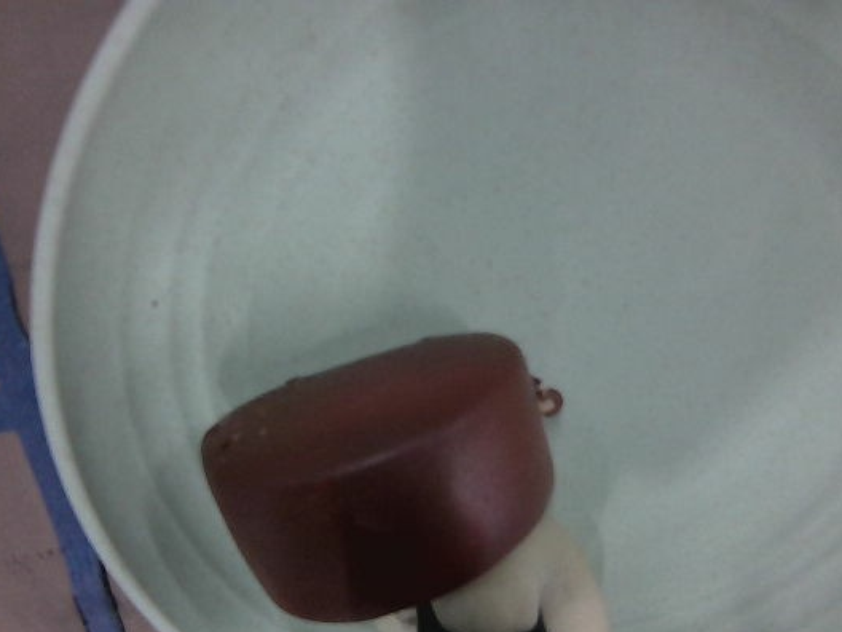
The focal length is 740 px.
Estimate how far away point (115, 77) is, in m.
0.10
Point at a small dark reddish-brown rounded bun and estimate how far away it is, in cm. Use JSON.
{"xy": [378, 479], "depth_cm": 11.7}
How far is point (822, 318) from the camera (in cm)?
15.2
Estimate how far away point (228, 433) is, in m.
0.14
